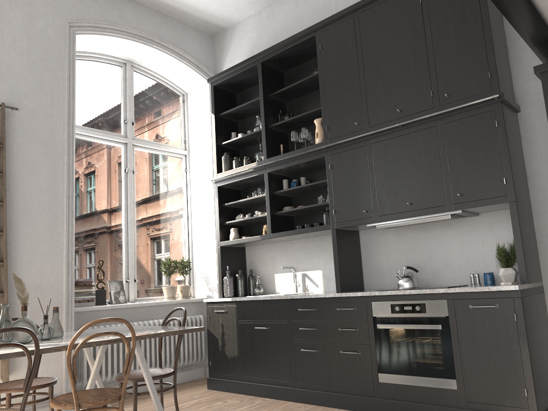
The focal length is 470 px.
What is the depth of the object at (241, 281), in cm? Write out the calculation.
Opposite edges: (240, 269), (242, 296)
Actual size ≈ 31.0 cm
Size in the image = √((242 − 240)² + (296 − 269)²) = 27 px
Distance from the camera = focal length × actual size / size in the image = 470 × 31.0 / 27 = 539.6 cm
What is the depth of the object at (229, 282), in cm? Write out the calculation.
Opposite edges: (227, 266), (229, 297)
Actual size ≈ 35.5 cm
Size in the image = √((229 − 227)² + (297 − 266)²) = 31 px
Distance from the camera = focal length × actual size / size in the image = 470 × 35.5 / 31 = 538.2 cm
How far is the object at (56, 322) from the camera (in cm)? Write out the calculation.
Opposite edges: (54, 307), (58, 338)
Actual size ≈ 22.0 cm
Size in the image = √((58 − 54)² + (338 − 307)²) = 31 px
Distance from the camera = focal length × actual size / size in the image = 470 × 22.0 / 31 = 333.5 cm
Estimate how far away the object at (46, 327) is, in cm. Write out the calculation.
Opposite edges: (39, 299), (39, 340)
Actual size ≈ 27.9 cm
Size in the image = 340 − 299 = 41 px
Distance from the camera = focal length × actual size / size in the image = 470 × 27.9 / 41 = 319.8 cm
